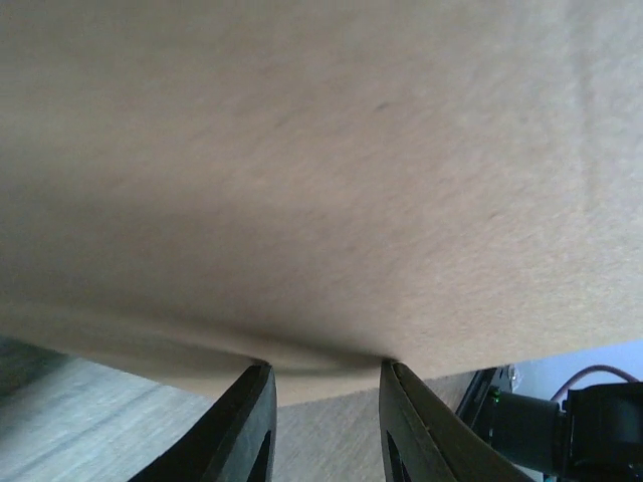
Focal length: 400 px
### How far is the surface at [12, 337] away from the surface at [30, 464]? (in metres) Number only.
0.031

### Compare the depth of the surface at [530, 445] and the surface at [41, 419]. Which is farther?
surface at [530, 445]

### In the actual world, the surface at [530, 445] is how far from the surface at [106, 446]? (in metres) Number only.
0.352

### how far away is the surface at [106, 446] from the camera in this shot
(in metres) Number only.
0.108

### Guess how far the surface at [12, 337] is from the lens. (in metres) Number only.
0.091

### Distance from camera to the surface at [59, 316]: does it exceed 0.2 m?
No

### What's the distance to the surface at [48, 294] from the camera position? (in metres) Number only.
0.076

